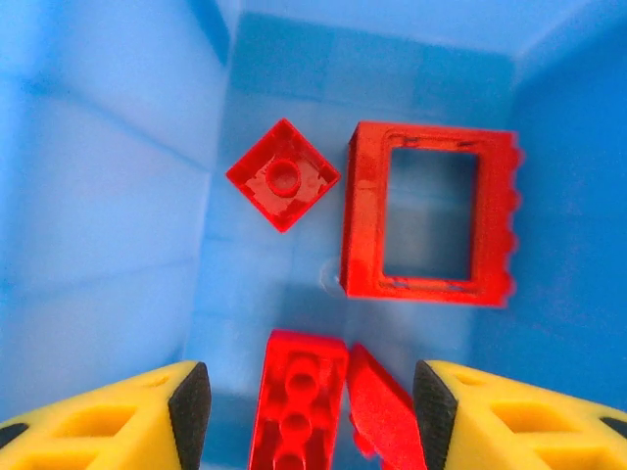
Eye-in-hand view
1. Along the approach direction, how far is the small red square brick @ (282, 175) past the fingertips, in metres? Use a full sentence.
The approach-axis offset between the TCP and the small red square brick @ (282, 175) is 0.081 m.
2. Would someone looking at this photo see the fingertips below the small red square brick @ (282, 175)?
Yep.
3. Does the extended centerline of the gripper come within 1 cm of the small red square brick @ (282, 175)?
Nope
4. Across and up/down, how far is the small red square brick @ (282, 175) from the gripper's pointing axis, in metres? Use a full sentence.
The in-plane displacement from the gripper axis to the small red square brick @ (282, 175) amounts to 0.011 m to the left and 0.026 m up.
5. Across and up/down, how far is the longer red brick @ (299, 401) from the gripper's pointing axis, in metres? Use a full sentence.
To line the gripper up with the longer red brick @ (299, 401) in its own frame, it should move 0.004 m to the left and 0.051 m down.
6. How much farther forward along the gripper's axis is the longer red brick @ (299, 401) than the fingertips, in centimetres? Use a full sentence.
For the fingertips to be even with the longer red brick @ (299, 401), the arm must advance 3.8 cm.
